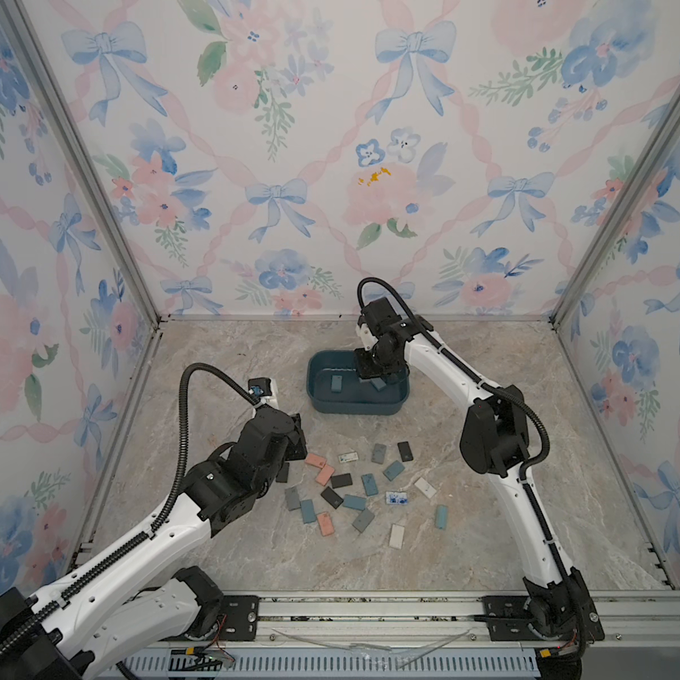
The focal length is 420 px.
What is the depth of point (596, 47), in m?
0.760
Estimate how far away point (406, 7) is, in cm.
72.3
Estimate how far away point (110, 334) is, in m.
1.050
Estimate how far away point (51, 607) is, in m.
0.413
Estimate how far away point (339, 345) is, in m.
1.171
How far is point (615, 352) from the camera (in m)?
1.025
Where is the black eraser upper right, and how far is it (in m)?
(404, 449), 0.965 m
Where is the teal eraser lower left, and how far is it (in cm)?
(308, 507), 88.5 cm
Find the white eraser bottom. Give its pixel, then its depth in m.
(396, 537), 0.844 m
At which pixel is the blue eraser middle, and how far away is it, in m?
(371, 488), 0.904 m
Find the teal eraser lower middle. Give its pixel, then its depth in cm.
(360, 503), 89.2 cm
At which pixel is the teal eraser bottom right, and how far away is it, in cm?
(441, 511), 87.2 cm
